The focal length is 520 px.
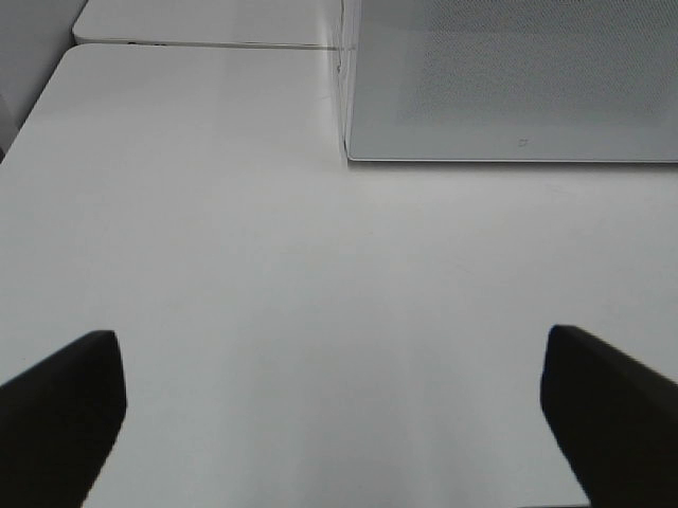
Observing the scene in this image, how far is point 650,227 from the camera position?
19.26 inches

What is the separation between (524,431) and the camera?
1.183 ft

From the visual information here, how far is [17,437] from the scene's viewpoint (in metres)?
0.082

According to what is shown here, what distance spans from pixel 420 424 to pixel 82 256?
31.2 centimetres

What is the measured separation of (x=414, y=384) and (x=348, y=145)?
0.795ft

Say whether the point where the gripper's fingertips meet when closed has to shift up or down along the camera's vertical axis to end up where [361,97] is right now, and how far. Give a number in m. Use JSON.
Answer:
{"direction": "up", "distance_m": 0.152}

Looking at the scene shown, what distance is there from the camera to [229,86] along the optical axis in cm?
63.4

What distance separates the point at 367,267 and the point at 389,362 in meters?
0.091

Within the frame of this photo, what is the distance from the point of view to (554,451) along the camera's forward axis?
0.352 metres

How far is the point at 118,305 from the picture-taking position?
16.57 inches

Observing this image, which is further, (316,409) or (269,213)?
(269,213)

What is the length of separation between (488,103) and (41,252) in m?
0.417

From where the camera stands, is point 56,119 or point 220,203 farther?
point 56,119

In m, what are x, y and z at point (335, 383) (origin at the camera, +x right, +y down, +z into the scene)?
(-0.001, 0.111, 0.381)

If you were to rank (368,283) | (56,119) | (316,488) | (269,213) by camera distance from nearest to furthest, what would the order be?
(316,488) < (368,283) < (269,213) < (56,119)

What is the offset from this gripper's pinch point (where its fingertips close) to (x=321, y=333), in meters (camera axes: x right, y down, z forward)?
(-0.012, 0.049, 0.288)

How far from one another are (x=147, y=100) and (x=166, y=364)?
35.0 cm

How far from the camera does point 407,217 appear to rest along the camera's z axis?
0.493 meters

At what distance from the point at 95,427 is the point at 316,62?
0.625 m

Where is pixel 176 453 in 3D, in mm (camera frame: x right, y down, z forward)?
(-105, 146, 345)

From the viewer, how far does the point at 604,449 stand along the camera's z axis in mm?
99

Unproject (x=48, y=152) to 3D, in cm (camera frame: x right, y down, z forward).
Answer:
(-29.8, -8.1, 54.5)

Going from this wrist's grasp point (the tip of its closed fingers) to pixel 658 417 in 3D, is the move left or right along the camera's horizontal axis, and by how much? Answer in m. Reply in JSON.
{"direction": "right", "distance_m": 0.051}

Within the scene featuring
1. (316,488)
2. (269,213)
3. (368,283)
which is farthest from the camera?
(269,213)

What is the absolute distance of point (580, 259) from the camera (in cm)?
46.2

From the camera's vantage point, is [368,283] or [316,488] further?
[368,283]

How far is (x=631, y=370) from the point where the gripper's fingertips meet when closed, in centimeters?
5.9
